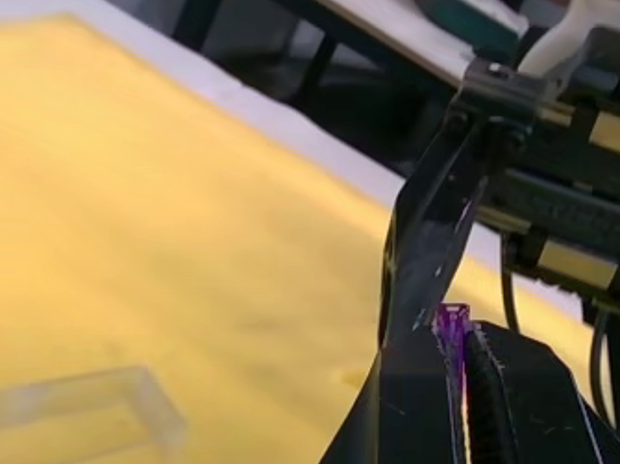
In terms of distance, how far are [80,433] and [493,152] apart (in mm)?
196

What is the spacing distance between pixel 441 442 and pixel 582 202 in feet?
0.357

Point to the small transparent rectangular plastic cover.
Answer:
(23, 446)

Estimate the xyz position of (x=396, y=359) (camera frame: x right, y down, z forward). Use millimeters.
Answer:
(10, 14, 80)

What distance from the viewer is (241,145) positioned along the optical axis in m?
0.575

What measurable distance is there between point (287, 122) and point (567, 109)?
574 mm

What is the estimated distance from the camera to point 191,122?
0.568 m

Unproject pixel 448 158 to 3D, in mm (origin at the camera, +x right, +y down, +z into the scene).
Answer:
(29, -15, 152)

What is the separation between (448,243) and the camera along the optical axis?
0.136 meters

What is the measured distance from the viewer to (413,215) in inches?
5.54

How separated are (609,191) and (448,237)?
45mm

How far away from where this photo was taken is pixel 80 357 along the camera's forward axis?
1.020 ft

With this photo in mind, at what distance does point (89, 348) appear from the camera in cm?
31.7

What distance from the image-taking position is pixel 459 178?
147 mm

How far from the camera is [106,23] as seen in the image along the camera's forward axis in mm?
724
